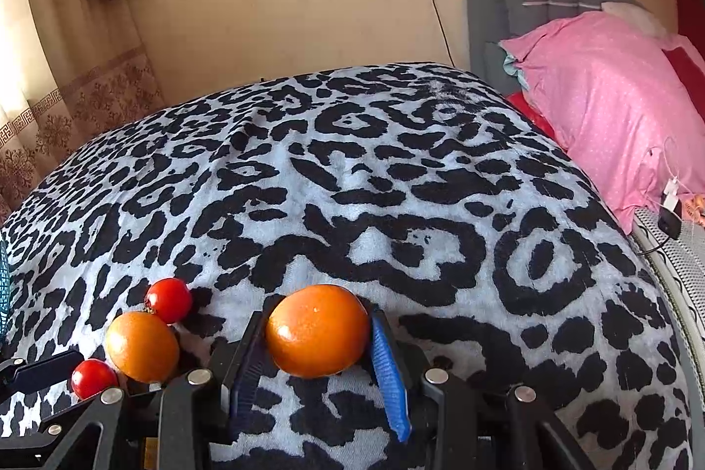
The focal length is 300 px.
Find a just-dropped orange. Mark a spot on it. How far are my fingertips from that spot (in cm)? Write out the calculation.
Where the fingertips would meet: pixel (320, 325), depth ≈ 12.9 cm
Just-dropped orange: pixel (319, 328), depth ≈ 10.4 cm
Ahead = object depth − fingertip depth = 10.4 − 12.9 = -2.5 cm
Right of the fingertips ≈ -0.1 cm
Down from the fingertips ≈ -0.6 cm
Straight-line distance = √(ahead² + right² + down²) = √((-2.5)² + (-0.1)² + (-0.6)²) = 2.6 cm
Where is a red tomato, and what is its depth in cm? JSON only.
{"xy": [168, 297], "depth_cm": 15.0}
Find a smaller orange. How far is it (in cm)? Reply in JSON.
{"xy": [141, 346], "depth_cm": 11.9}
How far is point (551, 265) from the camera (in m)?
0.134
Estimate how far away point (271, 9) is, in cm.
113.3
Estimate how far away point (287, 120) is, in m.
0.296
